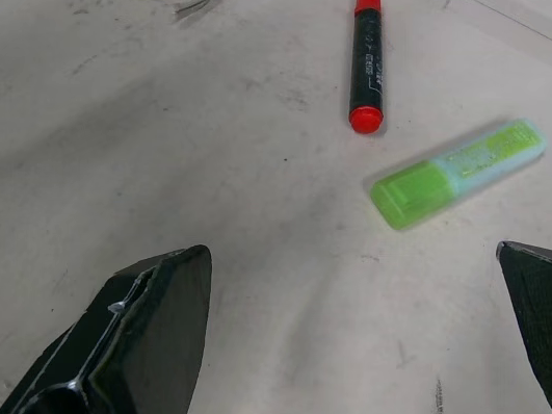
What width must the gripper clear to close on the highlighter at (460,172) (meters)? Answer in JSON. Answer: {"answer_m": 0.027}
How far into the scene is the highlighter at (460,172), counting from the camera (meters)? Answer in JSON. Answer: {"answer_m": 0.205}
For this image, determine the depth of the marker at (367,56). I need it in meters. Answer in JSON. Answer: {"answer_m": 0.235}
